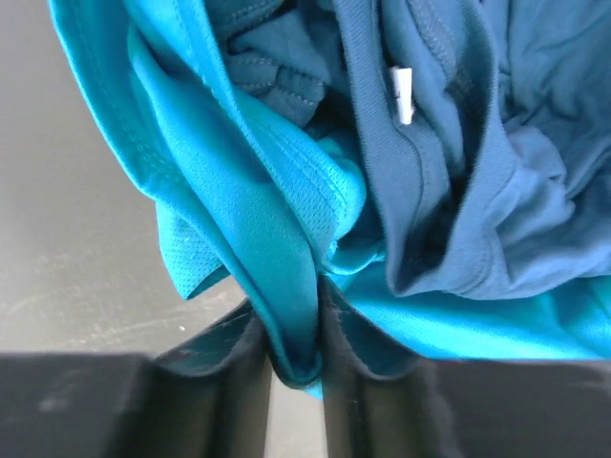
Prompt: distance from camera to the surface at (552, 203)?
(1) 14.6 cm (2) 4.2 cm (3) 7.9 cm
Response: 1

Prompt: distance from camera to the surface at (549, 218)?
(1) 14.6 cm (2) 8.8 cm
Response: 1

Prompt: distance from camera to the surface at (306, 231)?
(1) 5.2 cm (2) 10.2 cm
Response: 2

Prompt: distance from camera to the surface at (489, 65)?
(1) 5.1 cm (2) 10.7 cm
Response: 2

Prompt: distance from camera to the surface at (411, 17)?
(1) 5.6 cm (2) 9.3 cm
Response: 2

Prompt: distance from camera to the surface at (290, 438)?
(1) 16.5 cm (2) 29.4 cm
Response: 2

